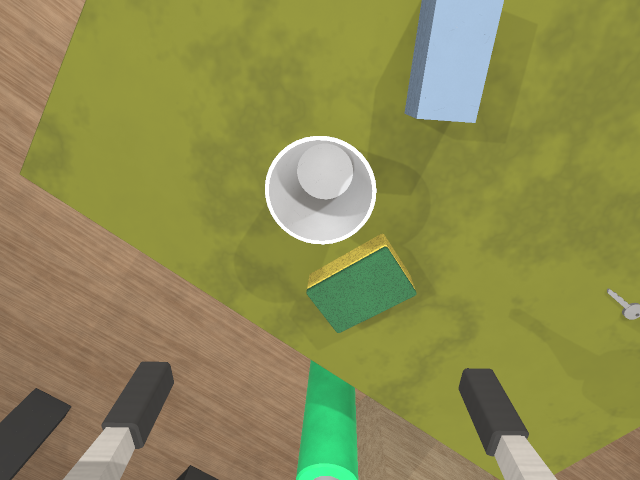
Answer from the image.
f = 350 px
What's the approach-axis offset to the cup from the fingertips?
(A) 0.518 m
(B) 0.256 m
Answer:
B
what correction lines the end effector up with the block at (451, 58)? horizontal and vertical
(A) left by 0.090 m / down by 0.085 m
(B) left by 0.090 m / up by 0.085 m
(C) right by 0.090 m / down by 0.085 m
(D) right by 0.090 m / up by 0.085 m
Answer:
D
Say whether the sponge at (360, 284) is left of the gripper.
(A) Yes
(B) No
Answer:
B
How far is the key from my fingertips?
(A) 1.881 m
(B) 3.940 m
(C) 0.429 m
(D) 0.898 m
Answer:
C
Which way should the end effector shift to line up with the point at (437, 339), left or right?
(A) left
(B) right
Answer:
B
In the end effector's frame, what displacement reaches the point at (160, 1)?
(A) right by 0.133 m / down by 0.129 m / forward by 0.272 m
(B) left by 0.133 m / up by 0.129 m / forward by 0.272 m
(C) left by 0.133 m / down by 0.129 m / forward by 0.272 m
(D) right by 0.133 m / up by 0.129 m / forward by 0.272 m
Answer:
B
Gripper needs to face the point at (398, 69). What's the shift across and up/down?
(A) left by 0.066 m / down by 0.079 m
(B) right by 0.066 m / down by 0.079 m
(C) left by 0.066 m / up by 0.079 m
(D) right by 0.066 m / up by 0.079 m
Answer:
D
From the tips of the fingers, how far forward along the approach axis is the sponge at (360, 284)?
(A) 0.217 m
(B) 0.343 m
Answer:
A
